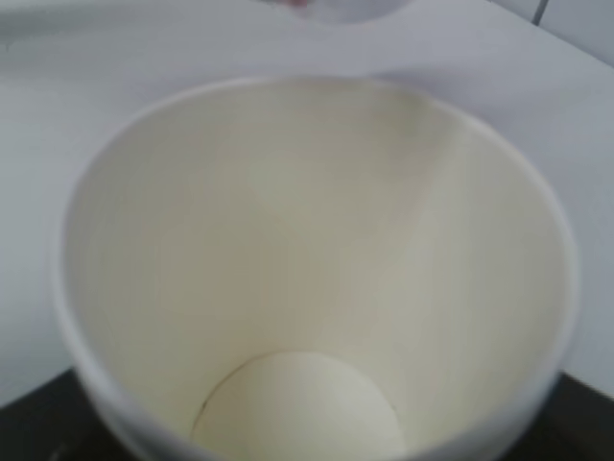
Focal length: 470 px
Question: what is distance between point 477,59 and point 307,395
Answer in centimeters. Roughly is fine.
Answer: 31 cm.

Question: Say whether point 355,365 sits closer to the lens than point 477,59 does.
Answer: Yes.

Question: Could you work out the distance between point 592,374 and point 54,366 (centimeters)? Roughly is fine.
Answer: 20 cm.

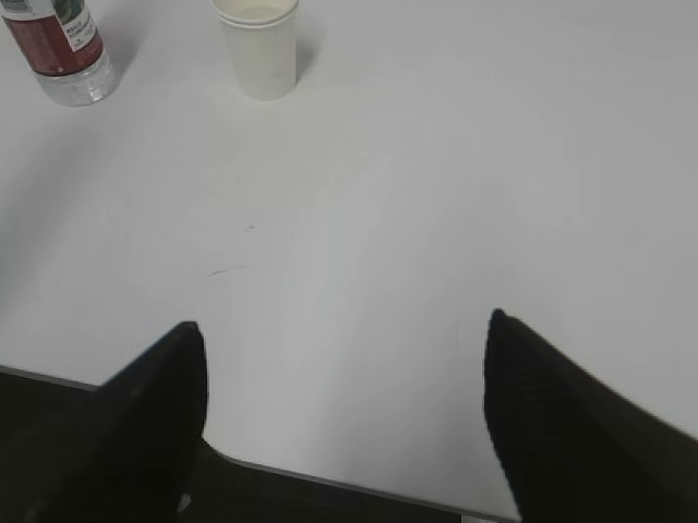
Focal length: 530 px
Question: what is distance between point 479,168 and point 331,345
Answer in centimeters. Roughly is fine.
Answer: 20 cm.

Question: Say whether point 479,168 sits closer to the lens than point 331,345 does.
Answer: No.

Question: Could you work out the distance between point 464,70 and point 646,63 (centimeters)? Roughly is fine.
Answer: 17 cm.

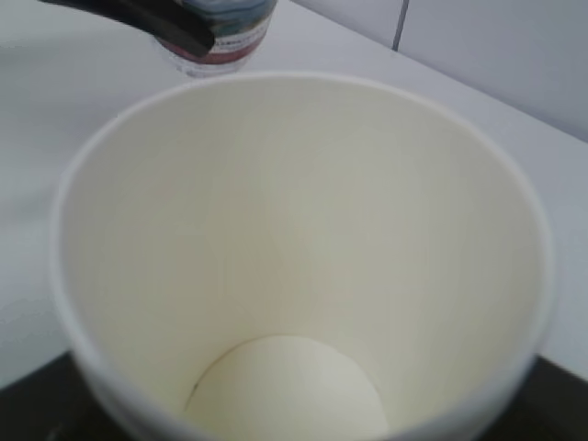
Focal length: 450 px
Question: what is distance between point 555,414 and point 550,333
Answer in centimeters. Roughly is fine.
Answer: 17 cm.

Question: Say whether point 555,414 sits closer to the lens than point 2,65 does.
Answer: Yes.

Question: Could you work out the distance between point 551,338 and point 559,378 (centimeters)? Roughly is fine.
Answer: 15 cm.

